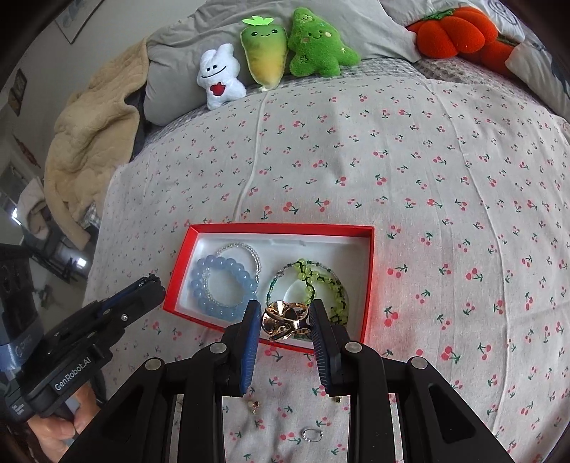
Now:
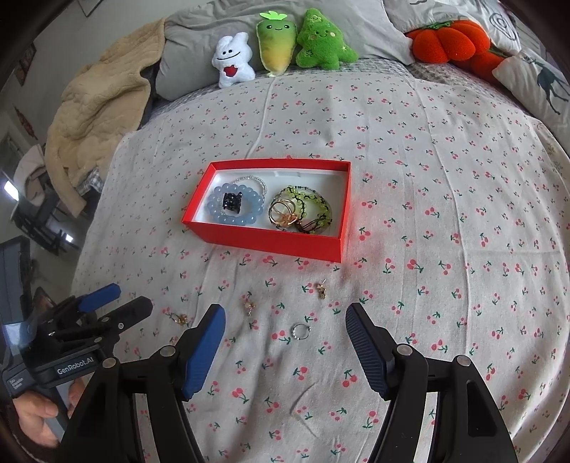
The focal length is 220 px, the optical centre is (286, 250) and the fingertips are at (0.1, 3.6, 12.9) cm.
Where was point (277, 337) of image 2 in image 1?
[285, 438]
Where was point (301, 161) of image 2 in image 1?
[303, 225]
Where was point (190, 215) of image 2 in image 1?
[172, 299]
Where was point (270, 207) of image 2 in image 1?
[266, 297]
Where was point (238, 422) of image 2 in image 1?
out of view
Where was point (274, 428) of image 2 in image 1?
out of view
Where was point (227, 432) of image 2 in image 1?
out of view
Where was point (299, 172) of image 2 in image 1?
[301, 240]
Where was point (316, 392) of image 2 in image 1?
out of view
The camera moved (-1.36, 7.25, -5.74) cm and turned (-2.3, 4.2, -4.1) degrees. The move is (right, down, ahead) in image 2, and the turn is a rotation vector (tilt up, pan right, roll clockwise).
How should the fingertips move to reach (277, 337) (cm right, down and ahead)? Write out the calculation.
Same point in image 1: (285, 438)
Lens distortion: too large to triangulate
Depth by eye ≈ 20.2 cm
Right of the camera ≈ -0.9 cm
Down from the camera ≈ 8.5 cm
Offset = (right, down, depth) − fingertips = (-0.9, 8.5, 20.2) − (0.1, 3.6, 12.9) = (-1.0, 4.9, 7.3) cm
Would the fingertips close on that exact spot? no
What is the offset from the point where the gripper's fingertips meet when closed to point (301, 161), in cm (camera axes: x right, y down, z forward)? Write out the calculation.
Same point in image 1: (303, 225)
Lens distortion: too large to triangulate
Depth by eye ≈ 22.6 cm
Right of the camera ≈ 1.6 cm
Down from the camera ≈ -9.6 cm
Offset = (right, down, depth) − fingertips = (1.6, -9.6, 22.6) − (0.1, 3.6, 12.9) = (1.5, -13.2, 9.7) cm
Would the fingertips close on that exact spot? no
